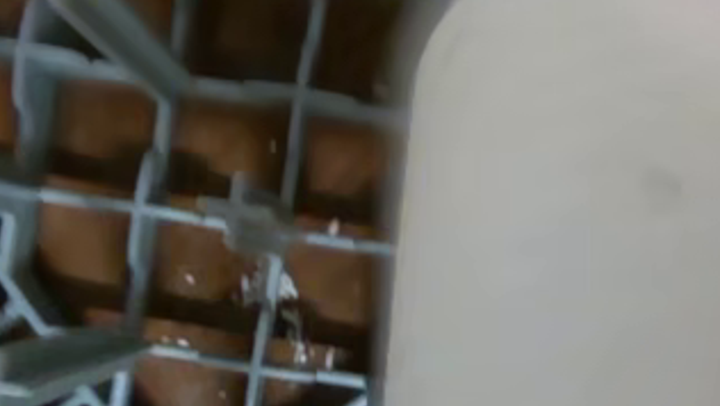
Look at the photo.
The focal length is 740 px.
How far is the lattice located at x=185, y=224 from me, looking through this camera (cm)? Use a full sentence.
The depth of the lattice located at x=185, y=224 is 22.0 cm.
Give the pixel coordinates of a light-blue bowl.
I can't find the light-blue bowl in this picture.
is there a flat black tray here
no
